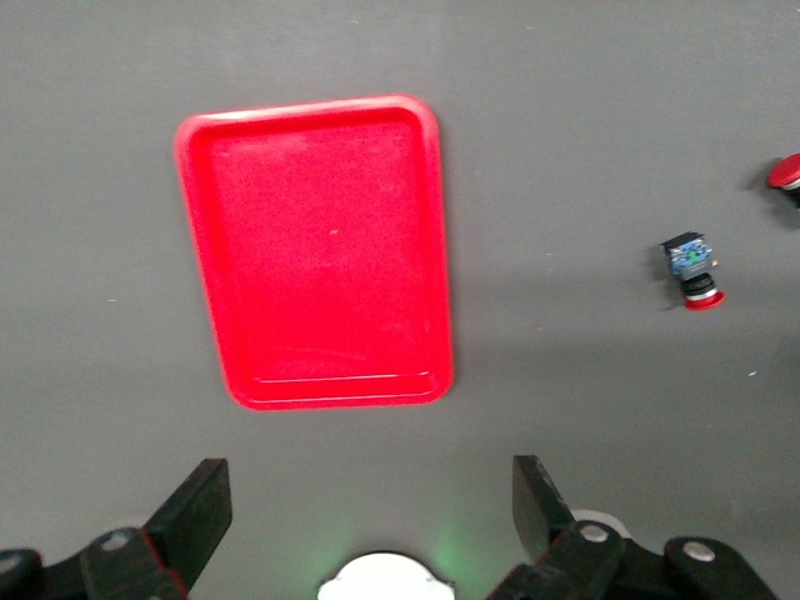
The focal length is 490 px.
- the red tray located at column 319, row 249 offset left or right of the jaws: 8.4 centimeters to the left
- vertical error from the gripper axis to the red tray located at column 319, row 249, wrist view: 9.1 centimeters up
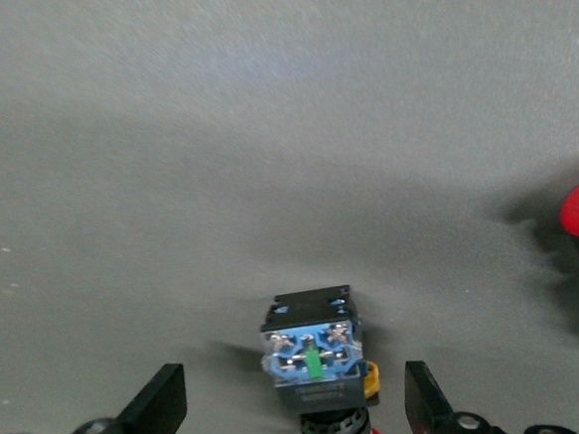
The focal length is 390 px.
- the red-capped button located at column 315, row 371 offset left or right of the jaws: 0.8 centimeters to the right
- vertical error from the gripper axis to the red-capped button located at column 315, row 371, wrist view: 1.8 centimeters up
